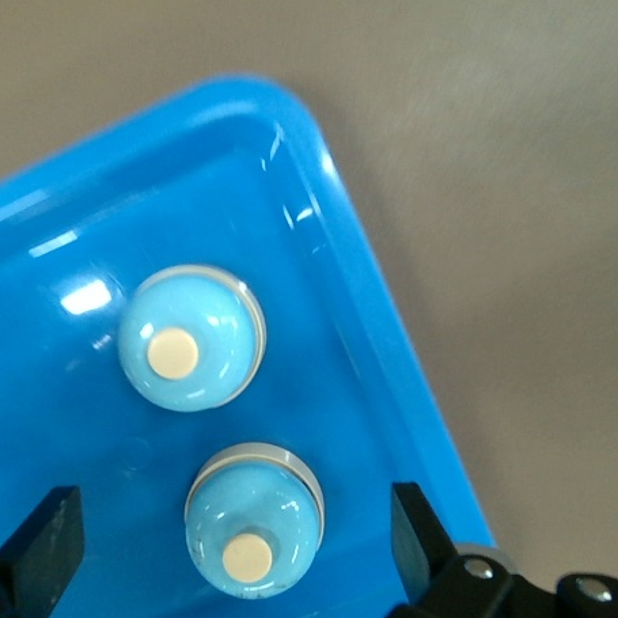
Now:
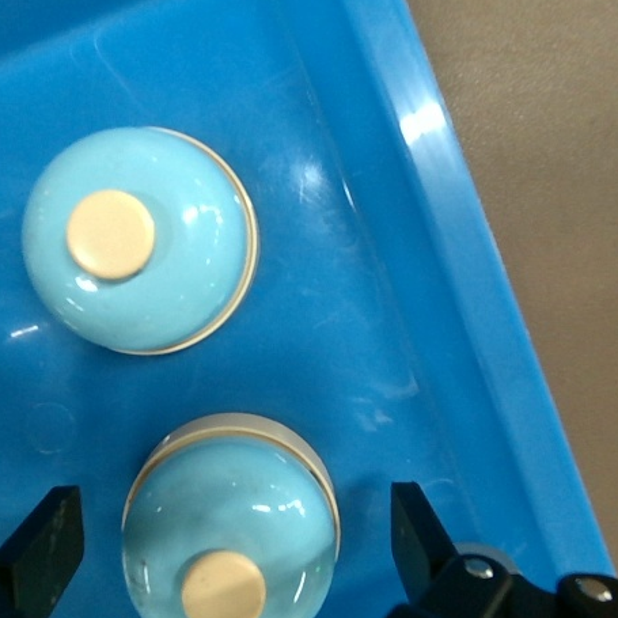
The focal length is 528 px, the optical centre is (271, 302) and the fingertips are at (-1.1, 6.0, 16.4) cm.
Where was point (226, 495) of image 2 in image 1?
[248, 499]
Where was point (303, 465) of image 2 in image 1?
[298, 478]
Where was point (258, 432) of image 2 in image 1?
[269, 457]
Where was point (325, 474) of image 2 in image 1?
[315, 481]
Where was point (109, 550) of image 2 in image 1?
[175, 532]
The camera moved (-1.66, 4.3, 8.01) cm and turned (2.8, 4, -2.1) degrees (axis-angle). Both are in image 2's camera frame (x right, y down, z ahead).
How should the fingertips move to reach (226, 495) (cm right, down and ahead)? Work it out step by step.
Same point in image 1: (248, 499)
Lens distortion: small
With the camera's turn undone = (248, 499) rotated by (-2.8, -4, 2.1) degrees = (202, 529)
Disparity in y = 529 - 495 = 34 px
Pixels from centre = 529 - 302 = 227 px
Depth = (focal length × move down - pixels from centre × move ahead) / disparity = (528 × 4.3 - 227 × 8.01) / 34 = (2270.4 - 1818.27) / 34 = 452.13 / 34 = 13.3 cm
Right of the camera = (x - centre x) × depth / focal length = (226 - 271) × 13.3 / 528 = -1.1 cm
Down from the camera = (y - centre y) × depth / focal length = (495 - 302) × 13.3 / 528 = 4.9 cm
From the fingertips = (right, down, depth) - fingertips = (-1.1, 4.9, 13.3) - (-1.1, 6.0, 16.4) = (0.0, -1.1, -3.1) cm
Between the fingers? maybe
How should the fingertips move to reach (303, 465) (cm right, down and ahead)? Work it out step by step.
Same point in image 1: (298, 478)
Lens distortion: small
With the camera's turn undone = (298, 478) rotated by (-2.8, -4, 2.1) degrees = (254, 507)
Disparity in x = 254 - 303 = -49 px
Pixels from centre = 254 - 271 = -17 px
Depth = (focal length × move right - pixels from centre × move ahead) / disparity = (528 × (-1.66) - (-17) × 8.01) / (-49) = (-876.48 - (-136.17)) / (-49) = -740.31 / (-49) = 15.1 cm
Right of the camera = (x - centre x) × depth / focal length = (303 - 271) × 15.1 / 528 = 0.9 cm
Down from the camera = (y - centre y) × depth / focal length = (465 - 302) × 15.1 / 528 = 4.7 cm
From the fingertips = (right, down, depth) - fingertips = (0.9, 4.7, 15.1) - (-1.1, 6.0, 16.4) = (2.0, -1.3, -1.3) cm
Between the fingers? maybe
